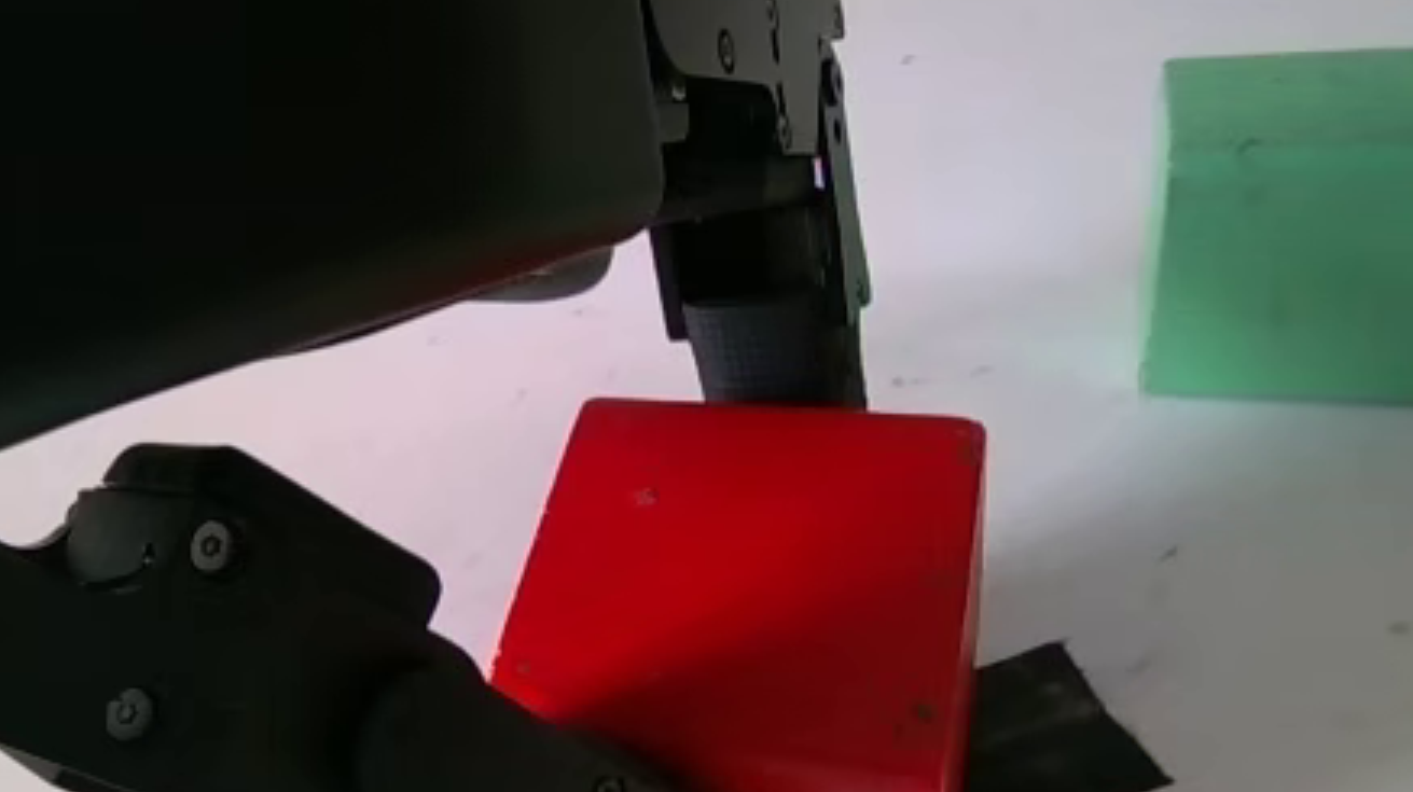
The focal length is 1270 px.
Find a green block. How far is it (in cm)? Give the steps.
Location: (1327, 208)
Endpoints: (1323, 400), (1336, 54)
Apparent size = √((1336 − 1323)² + (400 − 54)²) = 346 px
Physical size ≈ 5.6 cm
Distance from the camera = focal length × physical size ÷ apparent size = 1270 × 5.6 ÷ 346 = 20.6 cm
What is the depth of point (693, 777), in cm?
12.1
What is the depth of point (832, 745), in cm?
11.6
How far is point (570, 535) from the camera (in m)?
0.14
